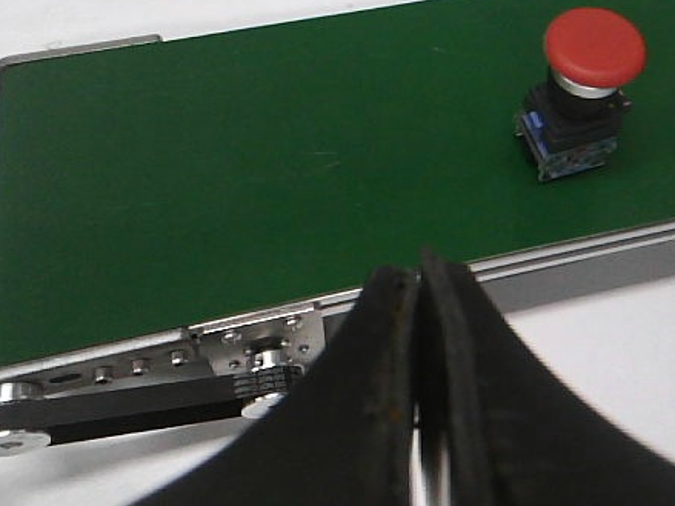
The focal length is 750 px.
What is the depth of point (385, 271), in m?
0.12
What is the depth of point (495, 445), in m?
0.07
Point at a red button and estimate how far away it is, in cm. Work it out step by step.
Position in the image: (592, 46)
Edge pixels: (545, 47), (645, 47)
Size in pixels = 645 - 545 = 100 px
True size ≈ 3.6 cm
Depth = focal length · true size / size in pixels = 750 · 3.6 / 100 = 27.0 cm
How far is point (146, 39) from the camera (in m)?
0.37
